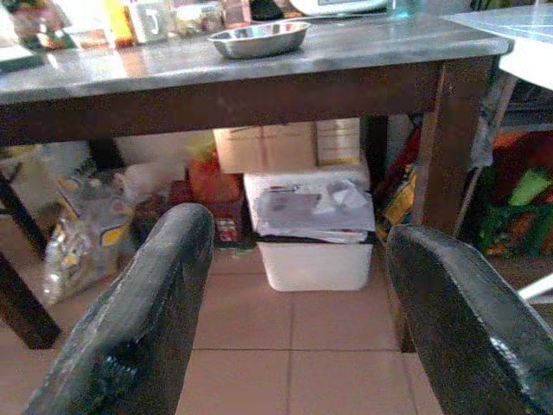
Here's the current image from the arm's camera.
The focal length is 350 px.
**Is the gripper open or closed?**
The gripper is open, with a wide gap between its two fingers.

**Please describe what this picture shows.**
The picture shows a low view of a metal-topped table with a bowl and other items on it, and with boxes, bags and a white tub stored on the tiled floor beneath and behind it.

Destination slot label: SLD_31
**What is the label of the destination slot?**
The destination slot label is SLD_31.

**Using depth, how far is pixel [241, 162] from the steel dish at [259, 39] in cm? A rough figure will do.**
63 cm

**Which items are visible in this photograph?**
A table, a metal bowl, a white plastic tub, cardboard boxes, plastic bags and a tiled floor are visible, along with two dark gripper fingers.

